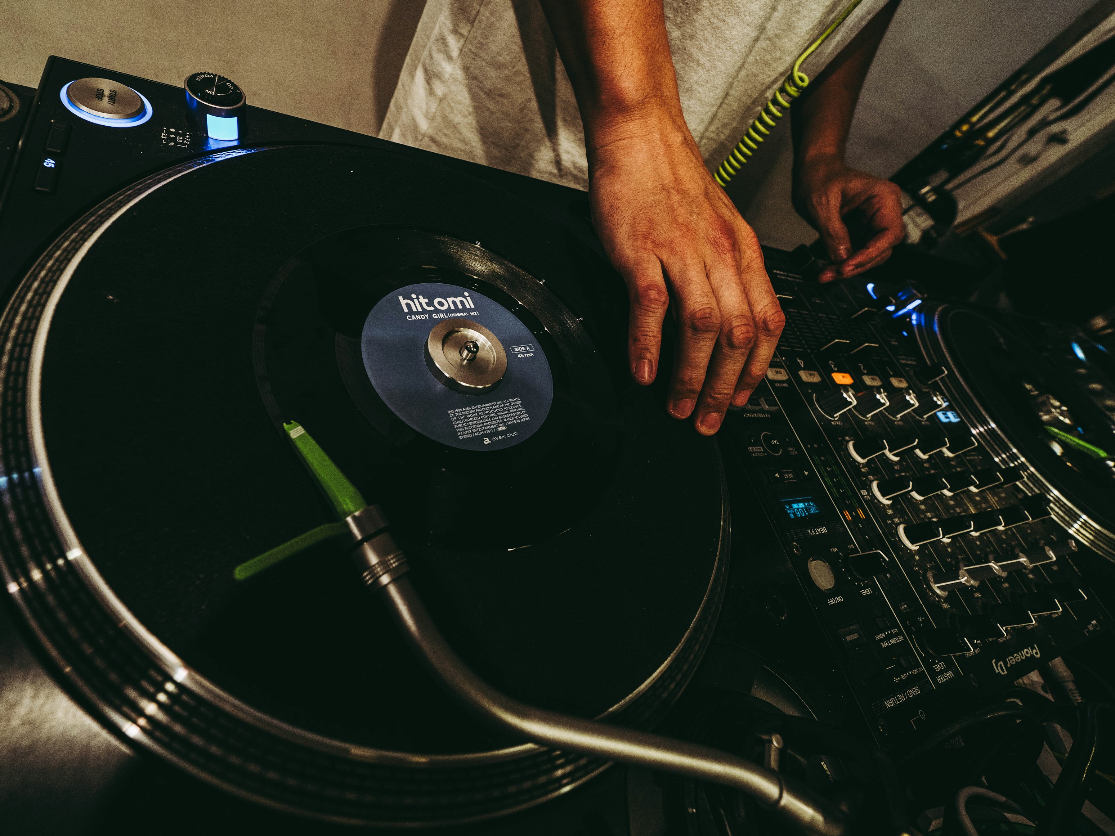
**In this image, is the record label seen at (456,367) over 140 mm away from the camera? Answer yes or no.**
Yes.

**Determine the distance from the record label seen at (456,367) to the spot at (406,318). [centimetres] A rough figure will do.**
3

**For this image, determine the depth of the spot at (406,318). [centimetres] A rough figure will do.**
29

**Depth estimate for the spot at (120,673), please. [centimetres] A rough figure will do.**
18

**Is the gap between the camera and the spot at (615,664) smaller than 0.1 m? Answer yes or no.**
No.

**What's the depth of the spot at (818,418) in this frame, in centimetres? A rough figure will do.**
37

